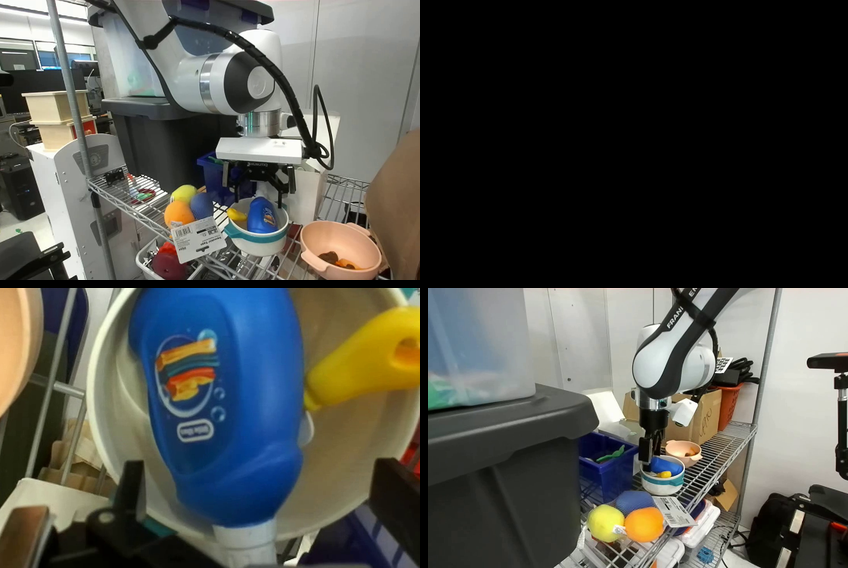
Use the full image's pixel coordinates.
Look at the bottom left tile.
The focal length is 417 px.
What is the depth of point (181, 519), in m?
0.175
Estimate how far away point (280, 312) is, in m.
0.144
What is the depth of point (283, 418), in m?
0.145
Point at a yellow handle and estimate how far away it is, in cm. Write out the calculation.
Pixel: (379, 357)
Opposite edges: (367, 322), (382, 392)
Apparent span = √((382 − 367)² + (392 − 322)²) = 72 px
Actual span ≈ 2.6 cm
Depth = focal length × actual span ÷ apparent span = 417 × 2.6 ÷ 72 = 15.1 cm
